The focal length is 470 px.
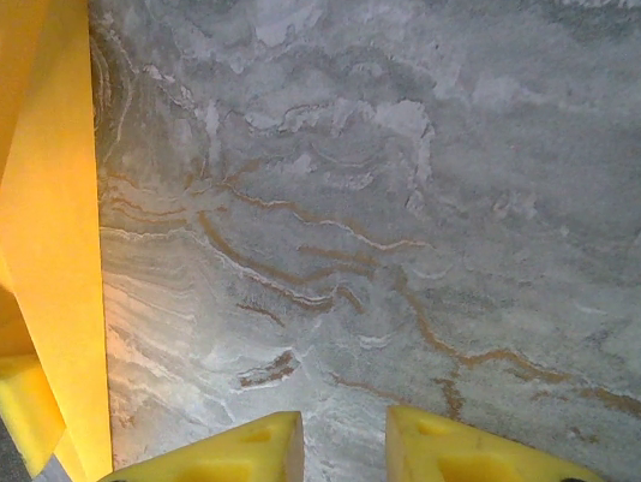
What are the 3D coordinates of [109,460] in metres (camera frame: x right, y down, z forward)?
(-0.084, 0.087, 0.186)

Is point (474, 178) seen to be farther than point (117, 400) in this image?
No

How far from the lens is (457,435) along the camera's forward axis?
0.076m

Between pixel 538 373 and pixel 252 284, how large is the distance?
0.075m

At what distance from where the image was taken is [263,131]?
12.2cm

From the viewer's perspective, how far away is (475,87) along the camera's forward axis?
0.087 m

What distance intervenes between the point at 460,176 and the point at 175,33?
10.0 cm

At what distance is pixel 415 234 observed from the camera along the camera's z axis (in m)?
0.097

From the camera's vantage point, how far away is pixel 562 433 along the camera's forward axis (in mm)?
81

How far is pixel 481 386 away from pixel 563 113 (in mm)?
53

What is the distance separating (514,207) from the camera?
0.084 m

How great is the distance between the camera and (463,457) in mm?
69

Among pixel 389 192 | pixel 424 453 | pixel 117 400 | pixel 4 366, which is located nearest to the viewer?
pixel 424 453

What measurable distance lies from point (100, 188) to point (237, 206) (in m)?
0.074

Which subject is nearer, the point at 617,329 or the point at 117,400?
the point at 617,329

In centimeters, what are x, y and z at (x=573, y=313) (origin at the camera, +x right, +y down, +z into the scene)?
(4.4, 1.3, 7.9)

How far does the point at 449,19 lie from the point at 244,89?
0.057 m

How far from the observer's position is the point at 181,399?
6.00 inches

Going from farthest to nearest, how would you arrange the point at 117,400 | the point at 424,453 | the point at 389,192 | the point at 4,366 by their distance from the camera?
the point at 117,400
the point at 4,366
the point at 389,192
the point at 424,453

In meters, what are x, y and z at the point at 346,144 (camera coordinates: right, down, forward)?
(0.006, -0.022, 0.106)

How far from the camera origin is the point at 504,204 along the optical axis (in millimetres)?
85
